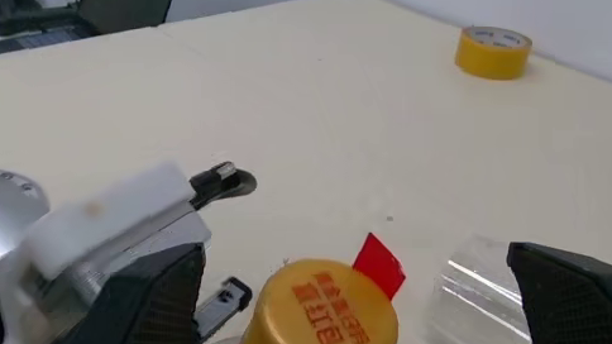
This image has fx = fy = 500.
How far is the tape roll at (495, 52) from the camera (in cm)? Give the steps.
Actual size ≈ 8.4 cm
Opposite edges: (459, 45), (527, 60)
Size in pixels = √((527 − 459)² + (60 − 45)²) = 70 px
Distance = focal length × actual size / size in pixels = 500 × 8.4 / 70 = 60.0 cm
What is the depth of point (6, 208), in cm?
20.6
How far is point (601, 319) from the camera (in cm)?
7.3
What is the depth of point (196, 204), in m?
0.171
